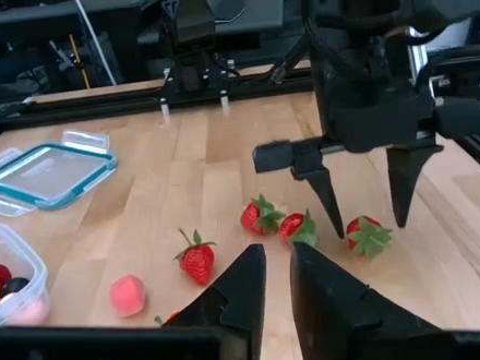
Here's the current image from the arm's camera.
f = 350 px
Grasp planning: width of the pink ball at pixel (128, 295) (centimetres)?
Just about 2.7 centimetres.
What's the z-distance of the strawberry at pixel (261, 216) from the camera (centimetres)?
Its depth is about 33.9 centimetres.
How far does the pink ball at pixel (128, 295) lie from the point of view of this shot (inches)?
11.2 inches or so.
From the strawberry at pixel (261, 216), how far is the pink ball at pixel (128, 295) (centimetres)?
It comes to 13.7 centimetres.
